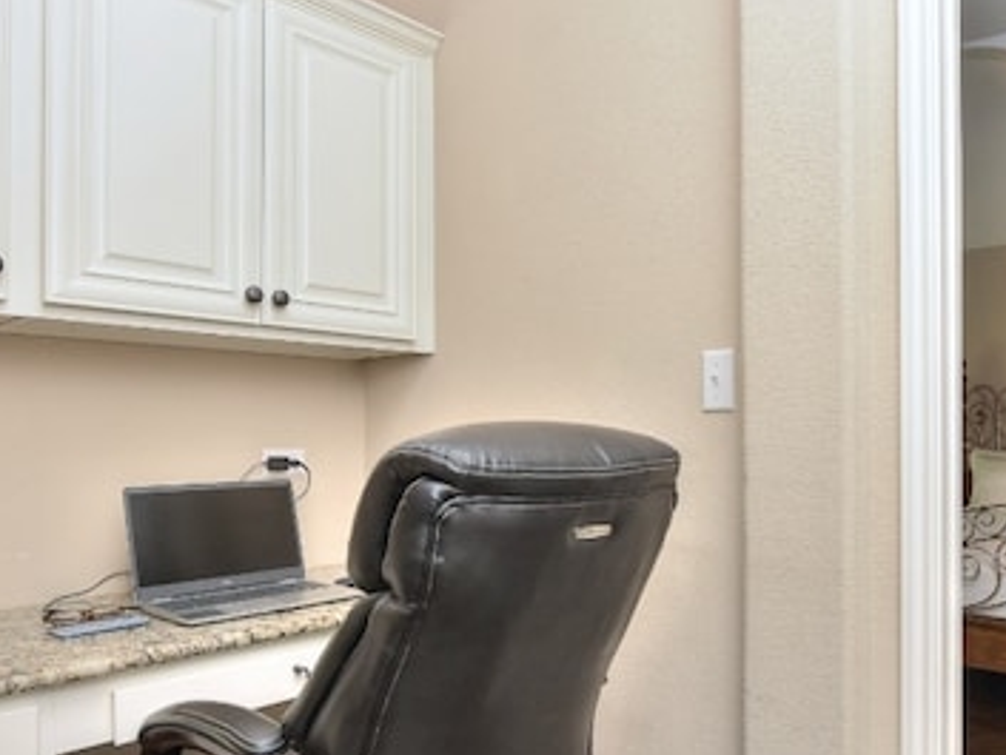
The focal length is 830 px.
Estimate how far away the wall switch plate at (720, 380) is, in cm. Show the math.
Endpoints: (718, 348), (718, 413)
Physical size ~ 12.6 cm
Size in the image = 413 - 348 = 65 px
Distance = focal length * physical size / size in the image = 830 * 12.6 / 65 = 160.9 cm
